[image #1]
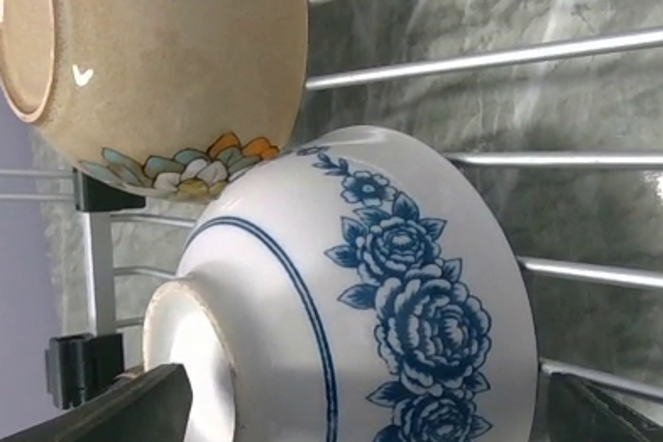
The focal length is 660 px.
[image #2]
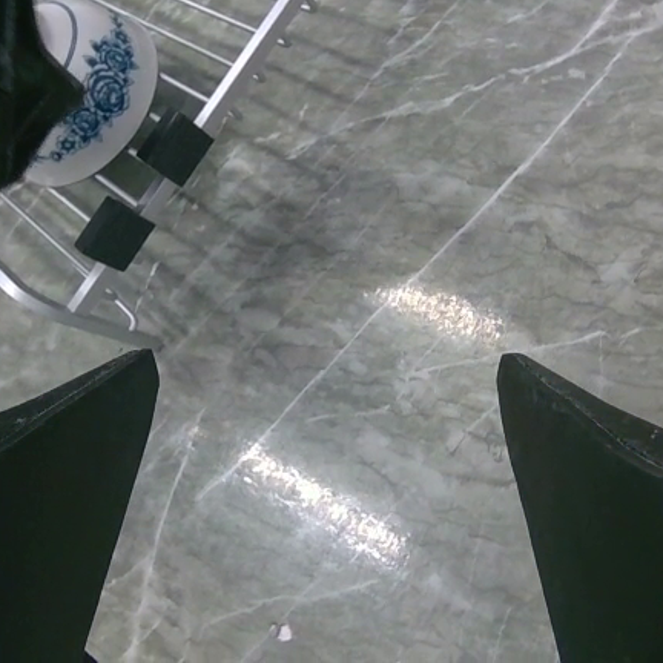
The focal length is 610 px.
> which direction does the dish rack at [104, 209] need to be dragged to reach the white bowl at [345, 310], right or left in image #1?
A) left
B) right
B
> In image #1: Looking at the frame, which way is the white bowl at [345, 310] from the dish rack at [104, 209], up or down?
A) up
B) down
B
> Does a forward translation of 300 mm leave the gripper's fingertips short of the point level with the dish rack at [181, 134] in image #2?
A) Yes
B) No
B
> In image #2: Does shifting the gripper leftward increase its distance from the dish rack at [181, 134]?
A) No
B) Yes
A
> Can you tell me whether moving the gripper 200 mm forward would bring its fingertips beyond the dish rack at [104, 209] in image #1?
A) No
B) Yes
B
